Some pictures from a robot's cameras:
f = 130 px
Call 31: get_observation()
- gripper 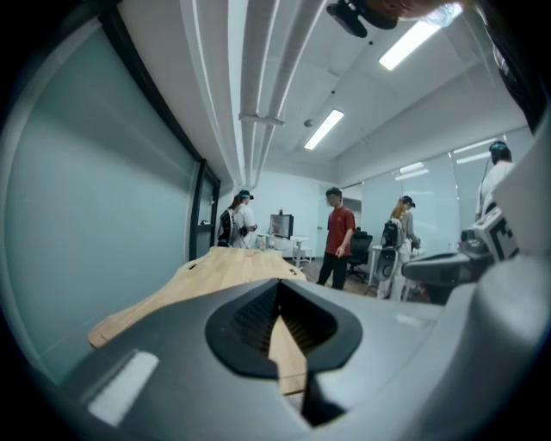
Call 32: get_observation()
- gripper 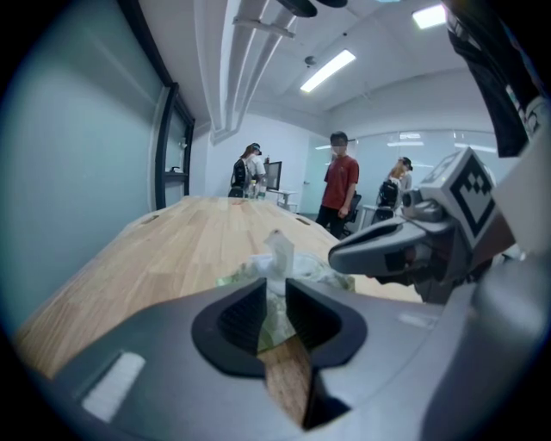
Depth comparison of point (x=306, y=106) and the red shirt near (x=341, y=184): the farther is point (x=306, y=106).
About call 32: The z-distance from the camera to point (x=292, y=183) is 3.5 m.
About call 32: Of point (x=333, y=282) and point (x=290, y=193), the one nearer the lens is point (x=333, y=282).
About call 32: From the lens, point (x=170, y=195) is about 1.3 m away.
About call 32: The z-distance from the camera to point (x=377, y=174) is 2.4 m.
